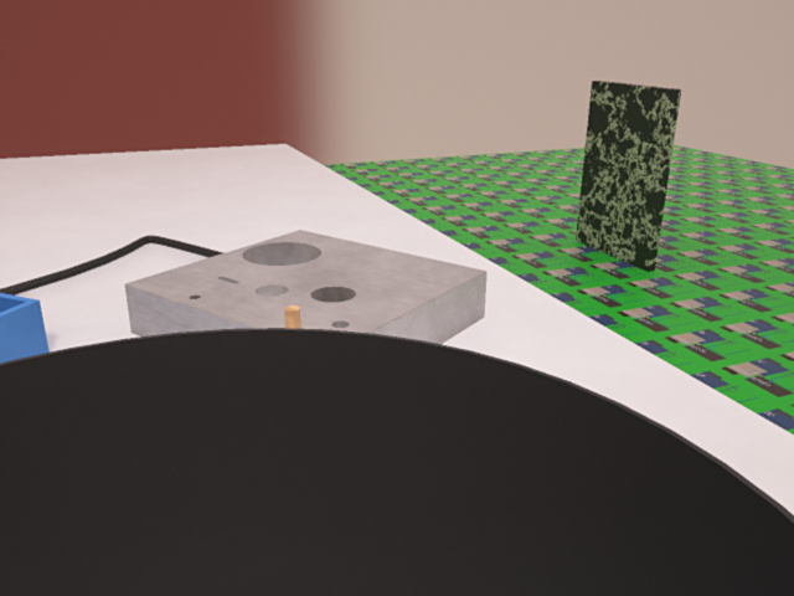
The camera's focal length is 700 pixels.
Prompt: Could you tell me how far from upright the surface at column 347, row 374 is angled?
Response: 2 deg

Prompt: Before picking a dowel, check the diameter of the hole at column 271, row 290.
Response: 1.8 centimeters

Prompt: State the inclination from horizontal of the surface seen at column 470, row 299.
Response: 90 deg

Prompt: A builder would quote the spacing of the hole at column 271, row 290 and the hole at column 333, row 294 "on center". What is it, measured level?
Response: 3.6 centimeters

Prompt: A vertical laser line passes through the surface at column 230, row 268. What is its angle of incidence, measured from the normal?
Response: 0 deg

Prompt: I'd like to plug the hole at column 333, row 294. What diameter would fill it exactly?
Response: 2.6 centimeters

